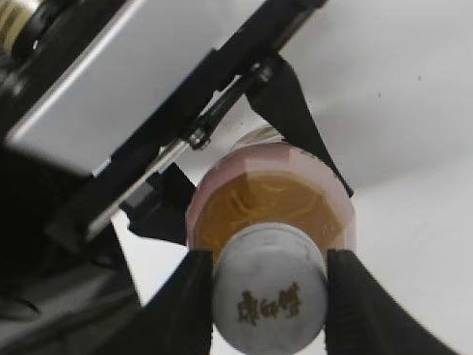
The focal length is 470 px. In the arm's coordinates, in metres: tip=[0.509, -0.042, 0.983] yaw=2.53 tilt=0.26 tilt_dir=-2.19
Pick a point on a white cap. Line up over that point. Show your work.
White cap: at (269, 302)
Going straight down, the gripper lands at: (271, 287)
Gap right in the image ≈ 0.000 m
Gap up in the image ≈ 0.002 m
Image right, in the arm's axes = (cos(yaw), sin(yaw)) = (cos(2.53), sin(2.53)) = (-0.819, 0.574)
Image up, in the arm's axes = (-sin(yaw), cos(yaw)) = (-0.574, -0.819)
Move = gap right * image right + gap up * image up = 0.000 * (-0.819, 0.574) + 0.002 * (-0.574, -0.819) = (-0.001, -0.002) m
Target = tip + move = (0.509, -0.042) + (-0.001, -0.002) = (0.508, -0.044) m
Distance to move = sqrt((-0.001)^2 + (-0.002)^2) = 0.002 m
Lined up already (within 0.02 m)? 0.002 < 0.02, so yes
